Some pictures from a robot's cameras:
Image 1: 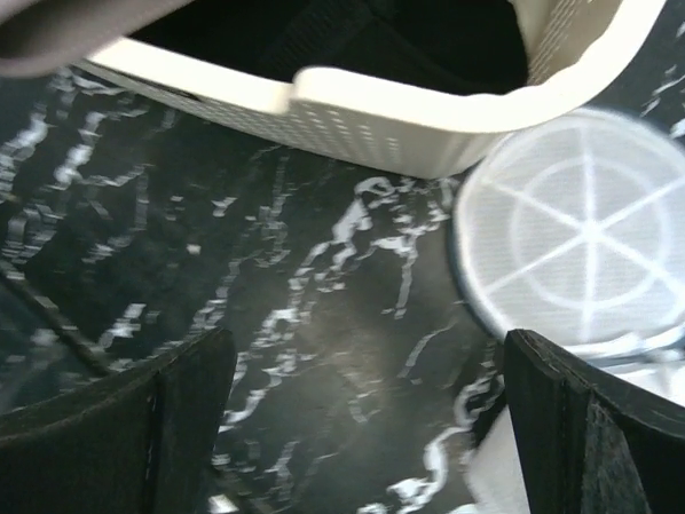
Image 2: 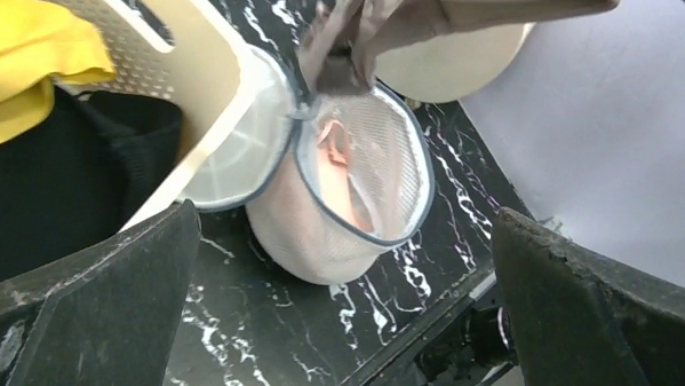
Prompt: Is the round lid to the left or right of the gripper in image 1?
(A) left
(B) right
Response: (B)

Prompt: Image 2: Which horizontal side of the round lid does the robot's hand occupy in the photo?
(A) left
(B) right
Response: (B)

